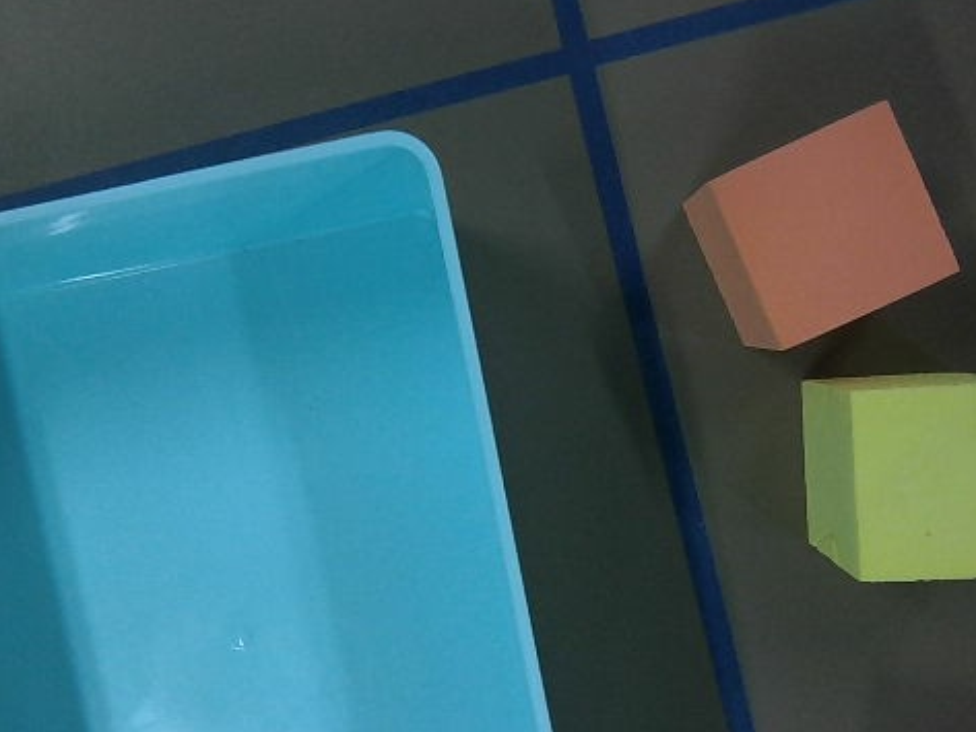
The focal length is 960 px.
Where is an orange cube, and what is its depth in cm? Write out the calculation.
Position in the image: (818, 231)
Edge pixels: (716, 278), (923, 185)
Size in the image = sqrt((923 - 716)^2 + (278 - 185)^2) = 227 px
Real size ≈ 7.4 cm
Distance from the camera = focal length * real size / size in the image = 960 * 7.4 / 227 = 31.3 cm
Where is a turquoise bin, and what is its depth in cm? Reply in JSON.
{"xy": [176, 588], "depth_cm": 37.9}
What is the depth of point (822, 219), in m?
0.309
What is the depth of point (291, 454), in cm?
37.4
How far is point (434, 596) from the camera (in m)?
0.376
